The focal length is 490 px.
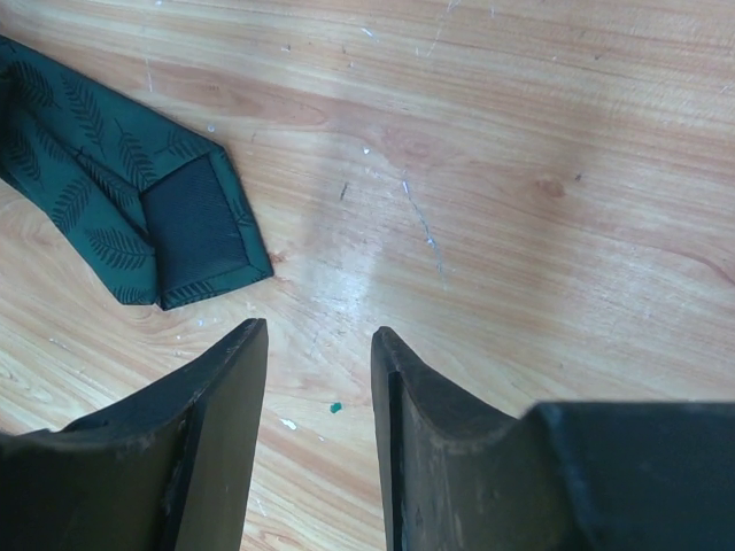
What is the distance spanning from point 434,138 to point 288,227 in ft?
0.22

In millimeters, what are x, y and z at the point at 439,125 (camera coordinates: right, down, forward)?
(24, -51, 169)

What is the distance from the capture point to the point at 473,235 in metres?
0.17

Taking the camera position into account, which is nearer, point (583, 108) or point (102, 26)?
point (583, 108)

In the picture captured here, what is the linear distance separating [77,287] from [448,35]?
0.21 m

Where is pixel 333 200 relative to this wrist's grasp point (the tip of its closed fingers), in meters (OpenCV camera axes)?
(0.003, -0.046, 0.038)

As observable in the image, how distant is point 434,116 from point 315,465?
0.15m

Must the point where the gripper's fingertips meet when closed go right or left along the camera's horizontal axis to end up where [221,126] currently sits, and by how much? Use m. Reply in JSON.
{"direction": "left", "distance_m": 0.045}

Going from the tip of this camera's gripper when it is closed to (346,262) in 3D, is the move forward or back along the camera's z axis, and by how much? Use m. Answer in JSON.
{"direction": "forward", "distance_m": 0.041}

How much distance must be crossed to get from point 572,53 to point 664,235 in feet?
0.20

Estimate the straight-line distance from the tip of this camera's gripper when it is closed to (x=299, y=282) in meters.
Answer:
0.05

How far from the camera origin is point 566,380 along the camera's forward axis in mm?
170

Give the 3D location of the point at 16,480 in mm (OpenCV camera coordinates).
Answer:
(-29, 17, 38)

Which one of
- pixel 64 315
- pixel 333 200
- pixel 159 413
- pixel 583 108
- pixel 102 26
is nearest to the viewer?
pixel 159 413

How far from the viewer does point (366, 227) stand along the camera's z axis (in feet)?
0.60

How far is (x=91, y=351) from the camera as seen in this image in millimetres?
249

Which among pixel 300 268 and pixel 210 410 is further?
pixel 300 268

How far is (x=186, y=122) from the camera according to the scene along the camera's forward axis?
0.20 m

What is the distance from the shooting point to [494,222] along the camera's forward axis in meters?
0.17

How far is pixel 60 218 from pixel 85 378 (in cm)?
8.8

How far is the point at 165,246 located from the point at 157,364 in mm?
62

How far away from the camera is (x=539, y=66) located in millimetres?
155

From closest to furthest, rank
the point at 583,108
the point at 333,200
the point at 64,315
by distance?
the point at 583,108, the point at 333,200, the point at 64,315

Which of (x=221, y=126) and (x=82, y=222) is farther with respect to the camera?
(x=82, y=222)

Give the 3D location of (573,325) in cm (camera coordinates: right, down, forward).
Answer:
(6.7, 1.6, 16.6)

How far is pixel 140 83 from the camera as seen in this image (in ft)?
0.68

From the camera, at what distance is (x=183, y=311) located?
0.22m
